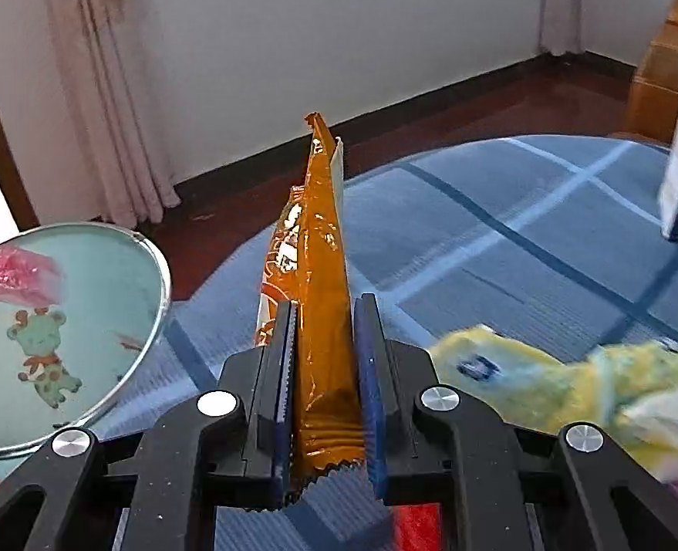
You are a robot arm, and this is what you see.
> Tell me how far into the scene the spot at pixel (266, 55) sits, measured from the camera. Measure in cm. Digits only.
128.6
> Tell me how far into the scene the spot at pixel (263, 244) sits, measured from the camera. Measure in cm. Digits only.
30.2
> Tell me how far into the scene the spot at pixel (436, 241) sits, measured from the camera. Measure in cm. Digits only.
29.9
